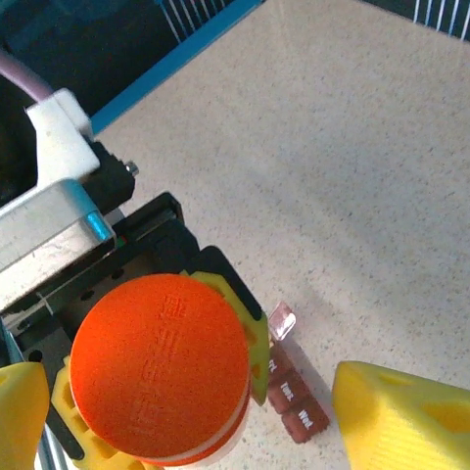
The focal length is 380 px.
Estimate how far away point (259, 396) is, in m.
0.16
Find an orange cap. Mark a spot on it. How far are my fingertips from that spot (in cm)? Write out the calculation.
Where the fingertips would meet: pixel (189, 381), depth ≈ 9.3 cm
Orange cap: pixel (159, 364), depth ≈ 10.2 cm
Forward = object depth - fingertip depth = 10.2 - 9.3 = 0.9 cm
Right of the fingertips ≈ -0.8 cm
Down from the fingertips ≈ -0.1 cm
Straight-line distance = √(forward² + right² + down²) = √(0.9² + (-0.8)² + (-0.1)²) = 1.2 cm
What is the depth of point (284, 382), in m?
0.37
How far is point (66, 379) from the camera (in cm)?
15.3
